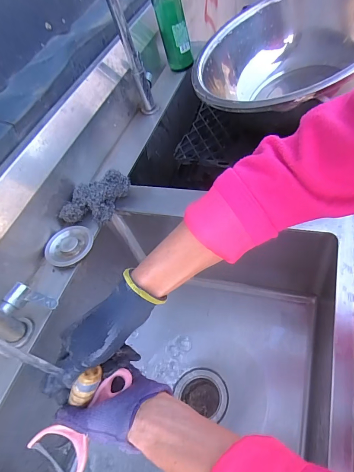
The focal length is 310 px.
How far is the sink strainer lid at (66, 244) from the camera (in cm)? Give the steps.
Opposite edges: (44, 246), (92, 246)
Physical span: about 8.3 cm
Span in the image = 92 - 44 = 48 px
Depth = focal length * physical span / span in the image = 310 * 8.3 / 48 = 53.6 cm
